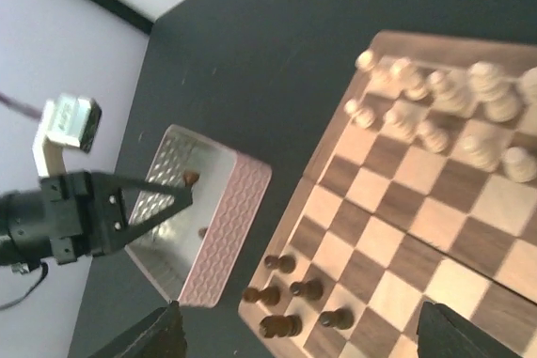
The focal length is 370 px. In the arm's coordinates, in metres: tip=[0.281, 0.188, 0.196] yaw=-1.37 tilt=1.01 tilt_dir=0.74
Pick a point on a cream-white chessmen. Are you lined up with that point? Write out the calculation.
Cream-white chessmen: pixel (489, 85)
Where the gripper would land if lowered straight down: (477, 329)
Offset right in the picture: about 0.039 m
Offset up in the picture: about 0.125 m
Picture right, in the arm's axes = (cos(yaw), sin(yaw)) = (cos(-1.37), sin(-1.37)) = (0.199, -0.980)
Picture up, in the arm's axes = (-sin(yaw), cos(yaw)) = (0.980, 0.199)
Move = offset right * picture right + offset up * picture up = 0.039 * (0.199, -0.980) + 0.125 * (0.980, 0.199) = (0.130, -0.013) m
New position = tip + move = (0.281, 0.188) + (0.130, -0.013) = (0.411, 0.175) m
Distance to move = sqrt(0.130^2 + (-0.013)^2) = 0.131 m
Lined up (within 0.02 m)? 0.131 >= 0.02, so no
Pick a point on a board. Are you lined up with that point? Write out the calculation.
Board: pixel (402, 226)
Where the gripper would land if lowered straight down: (477, 329)
Offset right in the picture: about -0.038 m
Offset up in the picture: about 0.068 m
Picture right, in the arm's axes = (cos(yaw), sin(yaw)) = (cos(-1.37), sin(-1.37)) = (0.199, -0.980)
Picture up, in the arm's axes = (-sin(yaw), cos(yaw)) = (0.980, 0.199)
Move = offset right * picture right + offset up * picture up = -0.038 * (0.199, -0.980) + 0.068 * (0.980, 0.199) = (0.059, 0.051) m
New position = tip + move = (0.281, 0.188) + (0.059, 0.051) = (0.340, 0.239) m
Distance to move = sqrt(0.059^2 + 0.051^2) = 0.078 m
Lined up (within 0.02 m)? 0.078 >= 0.02, so no
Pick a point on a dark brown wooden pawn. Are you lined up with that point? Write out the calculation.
Dark brown wooden pawn: pixel (274, 325)
Where the gripper would land if lowered straight down: (477, 329)
Offset right in the picture: about -0.133 m
Offset up in the picture: about 0.004 m
Picture right, in the arm's axes = (cos(yaw), sin(yaw)) = (cos(-1.37), sin(-1.37)) = (0.199, -0.980)
Picture up, in the arm's axes = (-sin(yaw), cos(yaw)) = (0.980, 0.199)
Move = offset right * picture right + offset up * picture up = -0.133 * (0.199, -0.980) + 0.004 * (0.980, 0.199) = (-0.023, 0.131) m
New position = tip + move = (0.281, 0.188) + (-0.023, 0.131) = (0.258, 0.319) m
Distance to move = sqrt((-0.023)^2 + 0.131^2) = 0.133 m
Lined up (within 0.02 m)? 0.133 >= 0.02, so no
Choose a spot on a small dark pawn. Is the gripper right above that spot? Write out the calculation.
Small dark pawn: pixel (309, 290)
Where the gripper would land if lowered straight down: (477, 329)
Offset right in the picture: about -0.111 m
Offset up in the picture: about 0.029 m
Picture right, in the arm's axes = (cos(yaw), sin(yaw)) = (cos(-1.37), sin(-1.37)) = (0.199, -0.980)
Picture up, in the arm's axes = (-sin(yaw), cos(yaw)) = (0.980, 0.199)
Move = offset right * picture right + offset up * picture up = -0.111 * (0.199, -0.980) + 0.029 * (0.980, 0.199) = (0.006, 0.115) m
New position = tip + move = (0.281, 0.188) + (0.006, 0.115) = (0.287, 0.303) m
Distance to move = sqrt(0.006^2 + 0.115^2) = 0.115 m
Lined up (within 0.02 m)? 0.115 >= 0.02, so no
